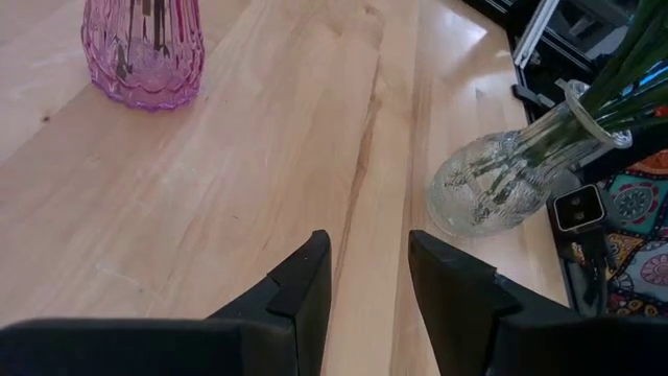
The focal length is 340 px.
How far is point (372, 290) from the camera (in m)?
0.23
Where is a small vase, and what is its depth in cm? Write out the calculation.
Pixel: (493, 181)
Edges: (436, 224), (588, 116)
Size in the image = √((588 - 436)² + (224 - 116)²) = 186 px
Real size ≈ 12.0 cm
Distance from the camera = focal length · real size / size in the image = 340 · 12.0 / 186 = 21.9 cm
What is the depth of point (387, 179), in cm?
28.2
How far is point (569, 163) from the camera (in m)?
0.22
